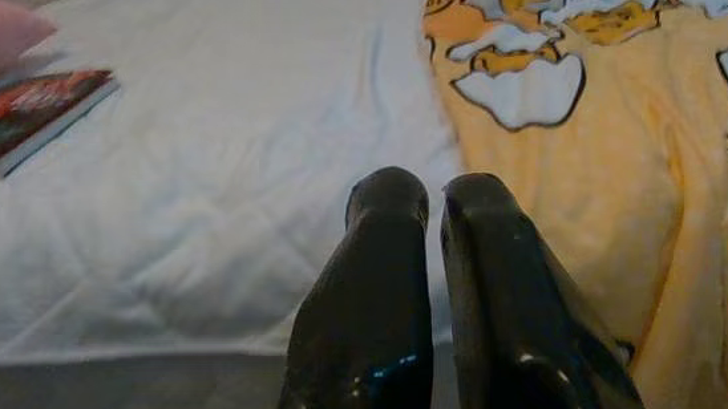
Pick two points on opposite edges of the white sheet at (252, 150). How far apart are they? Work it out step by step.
Real span ≈ 40.5 cm
Edges: (20, 166), (452, 138)
Span in the image = √((452 − 20)² + (166 − 138)²) = 433 px
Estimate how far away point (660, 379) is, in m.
0.397
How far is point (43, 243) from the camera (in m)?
0.437
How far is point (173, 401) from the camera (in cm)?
44.0
